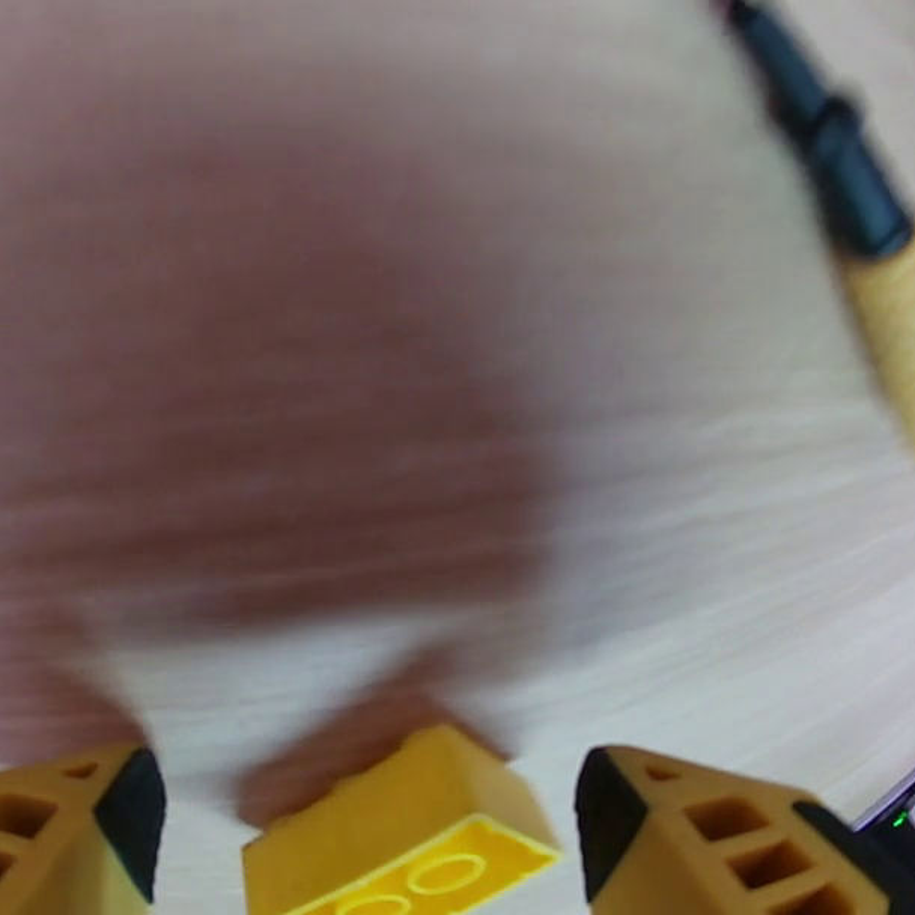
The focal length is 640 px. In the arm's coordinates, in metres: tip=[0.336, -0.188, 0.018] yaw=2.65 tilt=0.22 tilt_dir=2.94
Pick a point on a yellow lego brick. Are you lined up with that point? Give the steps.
Yellow lego brick: at (437, 831)
Where the gripper would land: (379, 780)
Offset right in the picture ≈ 0.005 m
Offset up in the picture ≈ 0.001 m
Picture right, in the arm's axes = (cos(yaw), sin(yaw)) = (cos(2.65), sin(2.65)) = (-0.882, 0.472)
Picture up, in the arm's axes = (-sin(yaw), cos(yaw)) = (-0.472, -0.882)
Move = offset right × picture right + offset up × picture up = 0.005 × (-0.882, 0.472) + 0.001 × (-0.472, -0.882) = (-0.005, 0.001) m
New position = tip + move = (0.336, -0.188) + (-0.005, 0.001) = (0.331, -0.187) m
Distance to move = √((-0.005)² + 0.001²) = 0.005 m
Lined up (within 0.02 m)? 0.005 < 0.02, so yes
